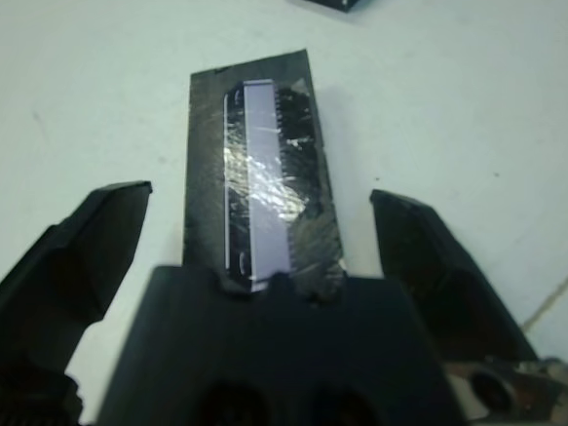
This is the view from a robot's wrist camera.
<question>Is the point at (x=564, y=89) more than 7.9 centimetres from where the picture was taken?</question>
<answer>Yes.</answer>
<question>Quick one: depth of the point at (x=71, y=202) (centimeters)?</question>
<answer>14.1 centimetres.</answer>
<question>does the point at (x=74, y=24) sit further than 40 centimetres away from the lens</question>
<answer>No.</answer>
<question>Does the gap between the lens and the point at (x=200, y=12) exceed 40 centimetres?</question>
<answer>No.</answer>
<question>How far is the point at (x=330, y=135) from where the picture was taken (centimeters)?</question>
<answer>13.7 centimetres.</answer>
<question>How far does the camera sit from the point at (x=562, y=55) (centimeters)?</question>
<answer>13.4 centimetres.</answer>
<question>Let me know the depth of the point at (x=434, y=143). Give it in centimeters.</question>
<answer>12.6 centimetres.</answer>
